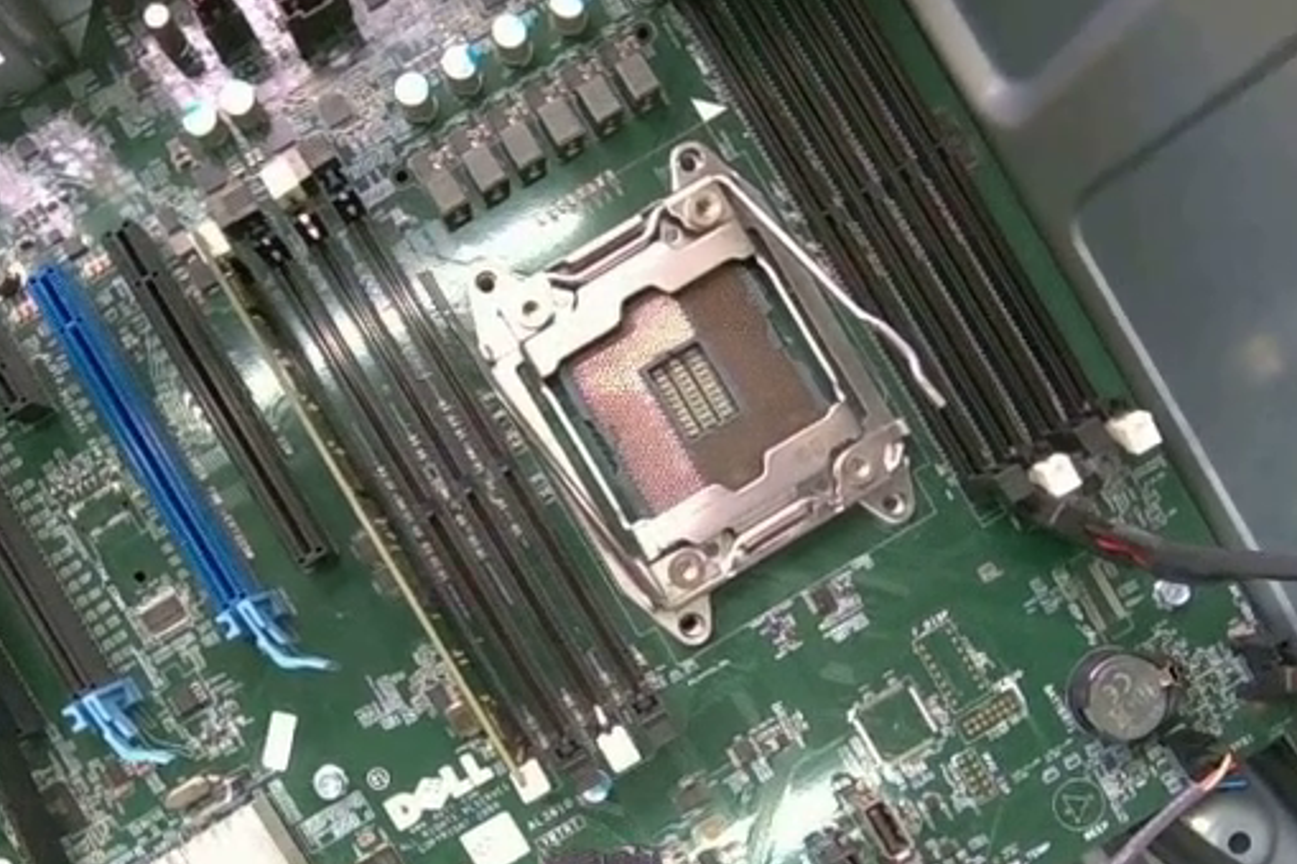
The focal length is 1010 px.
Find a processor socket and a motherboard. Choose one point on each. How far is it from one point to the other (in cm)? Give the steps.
Processor socket: at (686, 381), depth ≈ 23.6 cm
Motherboard: at (437, 432), depth ≈ 23.5 cm
Offset in the image plane ≈ 6.0 cm
Depth offset = 23.6 - 23.5 = 0.1 cm
Distance = sqrt(offset in the image plane^2 + depth offset^2) = sqrt(6.0^2 + 0.1^2) = 6.0 cm
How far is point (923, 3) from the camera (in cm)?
23.6
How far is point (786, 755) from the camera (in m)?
0.24
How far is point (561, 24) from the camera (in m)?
0.23
